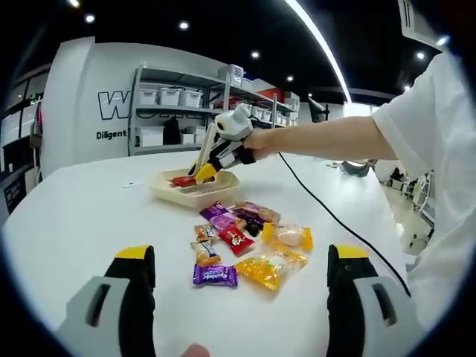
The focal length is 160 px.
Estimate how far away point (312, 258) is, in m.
0.165
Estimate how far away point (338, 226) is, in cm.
23.6
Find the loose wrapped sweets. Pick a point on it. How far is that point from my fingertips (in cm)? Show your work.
Where the fingertips would meet: at (238, 239), depth ≈ 12.4 cm
Loose wrapped sweets: at (245, 242), depth ≈ 18.4 cm
Ahead = object depth − fingertip depth = 18.4 − 12.4 = 6.0 cm
Right of the fingertips ≈ 0.8 cm
Down from the fingertips ≈ 2.8 cm
Total distance = √(ahead² + right² + down²) = √(6.0² + 0.8² + 2.8²) = 6.7 cm
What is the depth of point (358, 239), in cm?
19.2
